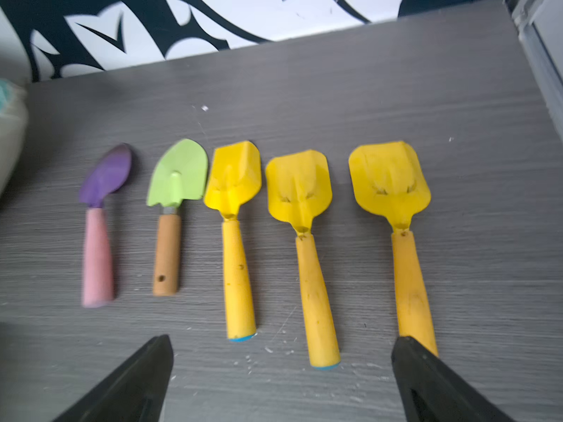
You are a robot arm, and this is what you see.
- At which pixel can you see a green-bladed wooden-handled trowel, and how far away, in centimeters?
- [171, 204], 28.2 cm
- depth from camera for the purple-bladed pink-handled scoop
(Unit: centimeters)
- 27.9 cm
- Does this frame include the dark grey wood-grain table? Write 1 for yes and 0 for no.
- 1
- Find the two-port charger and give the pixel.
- Not in the image
